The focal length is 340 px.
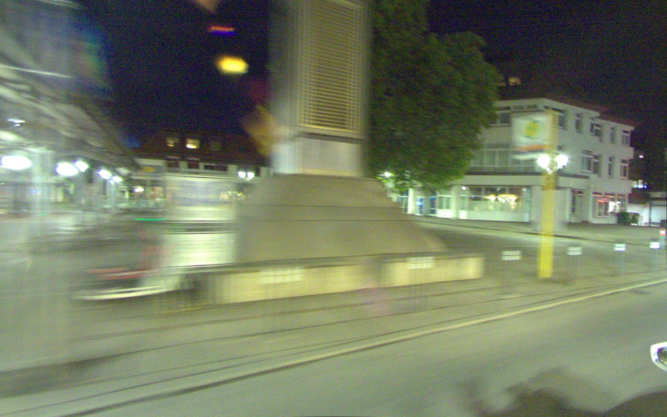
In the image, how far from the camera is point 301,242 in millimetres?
6023

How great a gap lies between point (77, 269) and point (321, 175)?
15.7ft

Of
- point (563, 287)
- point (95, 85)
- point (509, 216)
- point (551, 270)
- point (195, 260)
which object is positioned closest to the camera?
point (95, 85)

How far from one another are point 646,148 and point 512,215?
26.3m

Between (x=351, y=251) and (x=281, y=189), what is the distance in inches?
68.3

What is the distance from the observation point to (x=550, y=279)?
702cm

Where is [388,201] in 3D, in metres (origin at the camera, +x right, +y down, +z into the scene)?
(1.15, -0.20, 7.48)

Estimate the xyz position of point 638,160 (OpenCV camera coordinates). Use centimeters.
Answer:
(4217, -683, 4769)

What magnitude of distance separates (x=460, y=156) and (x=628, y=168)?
45.0 metres

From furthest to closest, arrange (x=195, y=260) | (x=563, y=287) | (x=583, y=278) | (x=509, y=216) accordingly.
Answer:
(x=509, y=216) → (x=583, y=278) → (x=563, y=287) → (x=195, y=260)

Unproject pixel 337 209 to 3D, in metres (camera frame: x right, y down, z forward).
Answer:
(0.03, -0.03, 6.81)

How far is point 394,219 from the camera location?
7.25 metres

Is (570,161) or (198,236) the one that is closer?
(198,236)

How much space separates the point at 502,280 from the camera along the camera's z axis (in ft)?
22.0

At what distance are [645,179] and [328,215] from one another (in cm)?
5559

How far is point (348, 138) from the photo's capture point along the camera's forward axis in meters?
7.86

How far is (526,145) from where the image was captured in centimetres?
784

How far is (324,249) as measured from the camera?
6136 mm

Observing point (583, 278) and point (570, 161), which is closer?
point (583, 278)

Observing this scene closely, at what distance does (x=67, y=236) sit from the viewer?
33.9 ft

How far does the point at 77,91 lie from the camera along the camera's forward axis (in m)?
3.13

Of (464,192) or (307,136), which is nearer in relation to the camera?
(307,136)

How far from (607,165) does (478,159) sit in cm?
1870
